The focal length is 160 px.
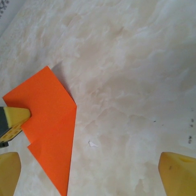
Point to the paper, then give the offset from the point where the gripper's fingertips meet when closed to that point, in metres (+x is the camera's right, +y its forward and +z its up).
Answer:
[52,127], offset (-0.066, 0.155, -0.010)

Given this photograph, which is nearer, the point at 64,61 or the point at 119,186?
the point at 119,186

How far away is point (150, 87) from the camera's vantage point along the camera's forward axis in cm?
17.0

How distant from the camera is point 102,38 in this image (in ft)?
0.775

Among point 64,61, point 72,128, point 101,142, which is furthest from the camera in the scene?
point 64,61

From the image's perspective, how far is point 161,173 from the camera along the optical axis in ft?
0.310

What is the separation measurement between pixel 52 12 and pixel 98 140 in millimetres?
329

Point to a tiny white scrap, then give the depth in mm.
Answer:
(92, 143), 208 mm

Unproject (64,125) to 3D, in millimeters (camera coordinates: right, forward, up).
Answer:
(-51, 245, -42)

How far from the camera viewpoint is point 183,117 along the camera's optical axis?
14.4 cm

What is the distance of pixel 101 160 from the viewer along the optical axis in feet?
0.634

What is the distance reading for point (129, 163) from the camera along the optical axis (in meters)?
0.169

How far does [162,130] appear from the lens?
0.153 m

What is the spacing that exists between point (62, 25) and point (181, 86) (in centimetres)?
27.3

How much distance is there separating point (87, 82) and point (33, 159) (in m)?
0.190

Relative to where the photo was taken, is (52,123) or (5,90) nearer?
(52,123)

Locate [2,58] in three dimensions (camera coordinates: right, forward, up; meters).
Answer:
(-0.383, 0.619, 0.159)

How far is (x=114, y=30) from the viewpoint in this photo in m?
0.223

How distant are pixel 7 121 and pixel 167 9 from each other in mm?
252
